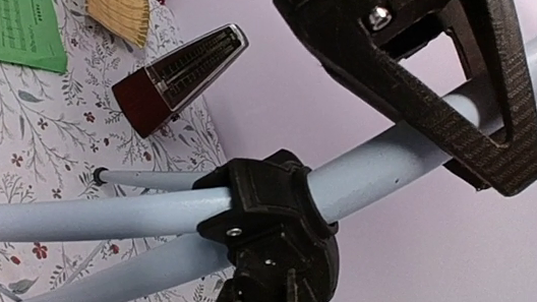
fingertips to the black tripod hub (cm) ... 2.3
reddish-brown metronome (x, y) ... [173, 81]
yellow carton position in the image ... Yellow carton not found.
